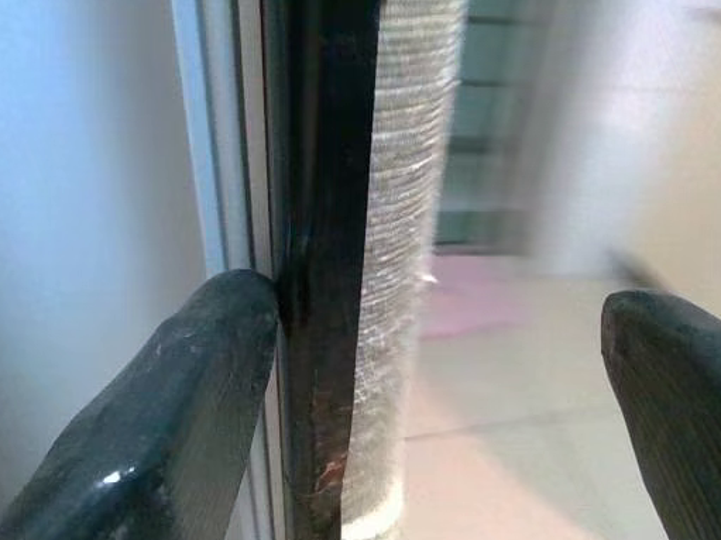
Which has the lower depth value, the cloth at (407, 200) or the surface at (275, 78)? the surface at (275, 78)
hey which is further back, the surface at (703, 460) or the surface at (294, 437) the surface at (294, 437)
Estimate, in the real 3D scene, the distance from the surface at (275, 78) to the cloth at (407, 200). I need it in cm. 3.2 centimetres
Can you tell how far the surface at (208, 409) is from the camera? I need it in cm. 7.0 centimetres
Depth of the surface at (349, 374) from the viewer? I need it in cm. 10.3 centimetres
depth from camera for the surface at (665, 525)
I need it in cm. 8.0 centimetres
